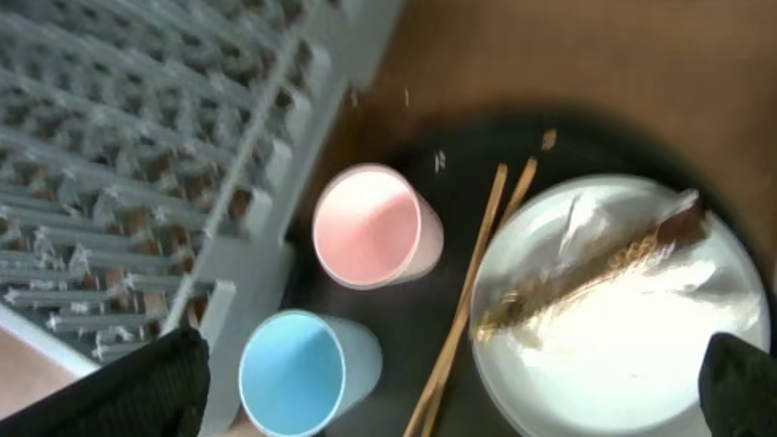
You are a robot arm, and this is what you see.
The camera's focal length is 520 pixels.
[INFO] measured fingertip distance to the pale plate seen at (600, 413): 29.5 cm
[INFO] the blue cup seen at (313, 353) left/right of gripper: Left
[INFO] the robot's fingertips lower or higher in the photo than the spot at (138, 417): Higher
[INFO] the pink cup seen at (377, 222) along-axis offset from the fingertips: 24.8 cm
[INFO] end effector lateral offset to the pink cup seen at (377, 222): Left: 5.5 cm
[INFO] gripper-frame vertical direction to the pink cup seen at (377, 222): Down
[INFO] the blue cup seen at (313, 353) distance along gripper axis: 21.5 cm
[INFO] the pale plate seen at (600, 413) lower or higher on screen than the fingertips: Lower
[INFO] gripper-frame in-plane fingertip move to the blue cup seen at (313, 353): Left: 10.3 cm, down: 21.0 cm
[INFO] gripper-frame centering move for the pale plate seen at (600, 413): Right: 9.8 cm, down: 21.9 cm
